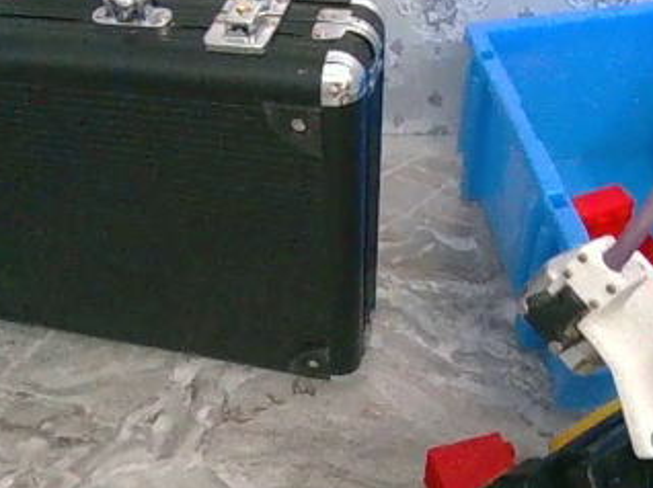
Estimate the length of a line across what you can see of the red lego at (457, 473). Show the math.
True span ≈ 4.8 cm
Opposite edges: (425, 484), (516, 454)
Span in pixels = √((516 - 425)² + (484 - 454)²) = 96 px
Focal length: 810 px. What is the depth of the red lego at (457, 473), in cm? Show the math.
Distance = focal length · true span / span in pixels = 810 · 4.8 / 96 = 40.5 cm
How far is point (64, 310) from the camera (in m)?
0.491
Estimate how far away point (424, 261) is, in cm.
53.5
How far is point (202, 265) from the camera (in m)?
0.416
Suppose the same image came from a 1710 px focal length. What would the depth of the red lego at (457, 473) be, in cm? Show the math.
Distance = focal length · true span / span in pixels = 1710 · 4.8 / 96 = 85.5 cm
